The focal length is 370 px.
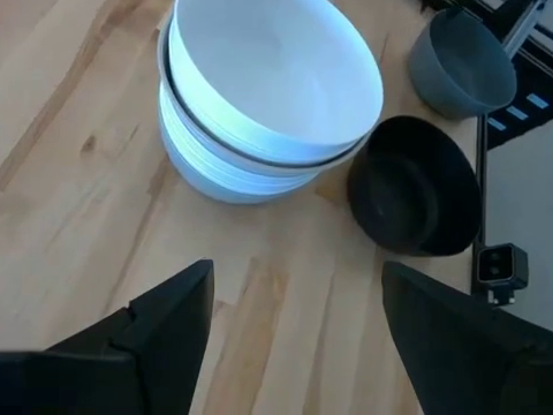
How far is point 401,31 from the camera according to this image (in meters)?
0.58

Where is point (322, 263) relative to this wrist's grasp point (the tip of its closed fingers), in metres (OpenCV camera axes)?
(0.040, 0.038, 0.280)

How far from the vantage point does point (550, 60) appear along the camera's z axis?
0.71 meters

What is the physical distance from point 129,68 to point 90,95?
0.05 metres

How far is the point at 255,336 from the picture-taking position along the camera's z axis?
33.7 centimetres

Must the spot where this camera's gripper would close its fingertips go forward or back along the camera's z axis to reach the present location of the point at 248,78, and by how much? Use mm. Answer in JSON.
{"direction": "forward", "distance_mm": 149}

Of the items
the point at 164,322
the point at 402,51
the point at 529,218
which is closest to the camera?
the point at 164,322

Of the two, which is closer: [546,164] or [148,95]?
[148,95]

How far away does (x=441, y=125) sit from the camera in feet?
1.80

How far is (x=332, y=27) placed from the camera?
29.2 centimetres

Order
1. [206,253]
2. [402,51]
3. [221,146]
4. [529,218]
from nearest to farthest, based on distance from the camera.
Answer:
[221,146]
[206,253]
[402,51]
[529,218]

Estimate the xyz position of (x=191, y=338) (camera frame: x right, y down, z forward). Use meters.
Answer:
(-0.019, 0.030, 0.084)

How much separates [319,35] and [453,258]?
32.6cm

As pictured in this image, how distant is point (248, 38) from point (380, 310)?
0.30 meters

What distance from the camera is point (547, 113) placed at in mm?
757

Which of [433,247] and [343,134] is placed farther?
[433,247]

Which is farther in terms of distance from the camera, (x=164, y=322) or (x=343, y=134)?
(x=343, y=134)

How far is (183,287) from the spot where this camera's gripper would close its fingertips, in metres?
0.04

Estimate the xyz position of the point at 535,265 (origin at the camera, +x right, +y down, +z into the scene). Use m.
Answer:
(1.367, 0.308, 1.995)

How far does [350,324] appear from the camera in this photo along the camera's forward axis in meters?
0.38

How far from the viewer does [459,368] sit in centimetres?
7.1

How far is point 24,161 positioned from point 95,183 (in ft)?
0.19

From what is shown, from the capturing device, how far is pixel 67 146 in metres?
0.32

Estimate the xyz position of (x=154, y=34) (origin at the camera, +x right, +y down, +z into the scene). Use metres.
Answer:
(-0.128, -0.183, 0.389)

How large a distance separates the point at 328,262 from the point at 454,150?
0.678 feet

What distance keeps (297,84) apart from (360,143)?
63 mm

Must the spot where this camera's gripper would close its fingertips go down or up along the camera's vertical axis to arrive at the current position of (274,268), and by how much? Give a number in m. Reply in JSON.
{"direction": "down", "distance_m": 0.039}
